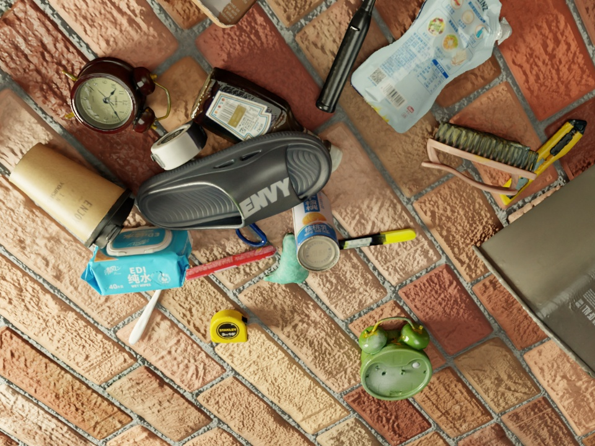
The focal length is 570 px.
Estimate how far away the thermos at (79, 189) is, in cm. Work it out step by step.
Edge pixels: (14, 167), (122, 227)
Real size parallel to the image plane ≈ 15.8 cm
Size in pixels = √((122 − 14)² + (227 − 167)²) = 124 px
Distance from the camera = focal length × real size / size in pixels = 570 × 15.8 / 124 = 72.6 cm
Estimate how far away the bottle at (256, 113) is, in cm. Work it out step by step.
Edge pixels: (200, 90), (340, 162)
Real size parallel to the image plane ≈ 19.9 cm
Size in pixels = √((340 − 200)² + (162 − 90)²) = 157 px
Distance from the camera = focal length × real size / size in pixels = 570 × 19.9 / 157 = 72.2 cm
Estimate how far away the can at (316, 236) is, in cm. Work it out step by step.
Edge pixels: (314, 195), (323, 271)
Real size parallel to the image plane ≈ 10.0 cm
Size in pixels = √((323 − 314)² + (271 − 195)²) = 77 px
Distance from the camera = focal length × real size / size in pixels = 570 × 10.0 / 77 = 74.0 cm
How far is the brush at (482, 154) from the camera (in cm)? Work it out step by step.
Edge pixels: (427, 140), (536, 178)
Real size parallel to the image plane ≈ 15.2 cm
Size in pixels = √((536 − 427)² + (178 − 140)²) = 115 px
Distance from the camera = focal length × real size / size in pixels = 570 × 15.2 / 115 = 75.3 cm
